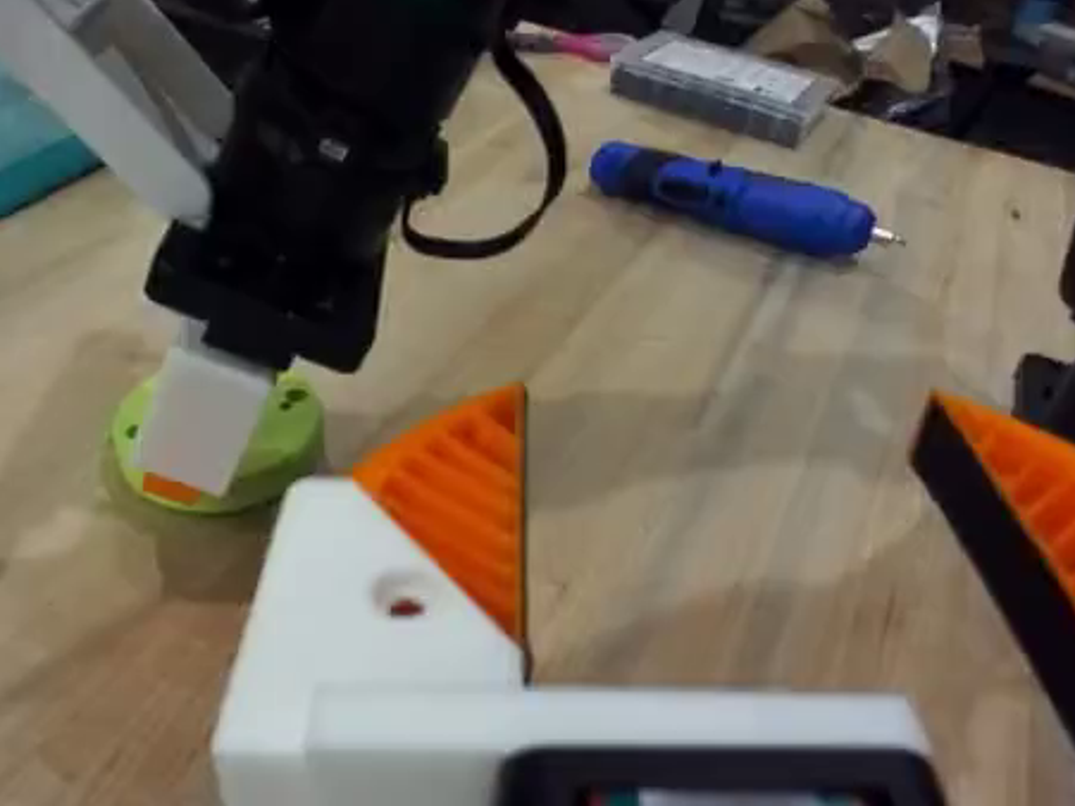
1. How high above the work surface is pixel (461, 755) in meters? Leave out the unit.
0.217
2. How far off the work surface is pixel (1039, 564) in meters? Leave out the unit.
0.207
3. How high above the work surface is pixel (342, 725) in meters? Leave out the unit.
0.215
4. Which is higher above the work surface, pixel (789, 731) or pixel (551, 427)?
pixel (789, 731)
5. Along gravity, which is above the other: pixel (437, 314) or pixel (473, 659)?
pixel (473, 659)
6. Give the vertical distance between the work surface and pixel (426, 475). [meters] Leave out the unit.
0.207
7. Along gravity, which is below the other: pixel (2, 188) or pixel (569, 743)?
pixel (2, 188)
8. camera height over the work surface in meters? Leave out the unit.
0.283
